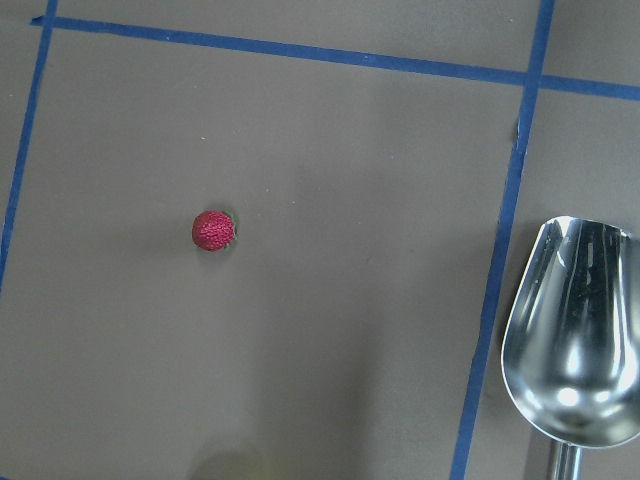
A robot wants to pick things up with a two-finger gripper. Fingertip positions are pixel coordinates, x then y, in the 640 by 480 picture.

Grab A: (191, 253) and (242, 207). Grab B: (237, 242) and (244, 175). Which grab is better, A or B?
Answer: A

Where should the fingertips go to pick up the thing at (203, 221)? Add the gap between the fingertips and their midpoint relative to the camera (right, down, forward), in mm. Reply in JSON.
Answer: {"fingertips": [[213, 265], [220, 197]], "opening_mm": 53, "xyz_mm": [-81, -6, 360]}

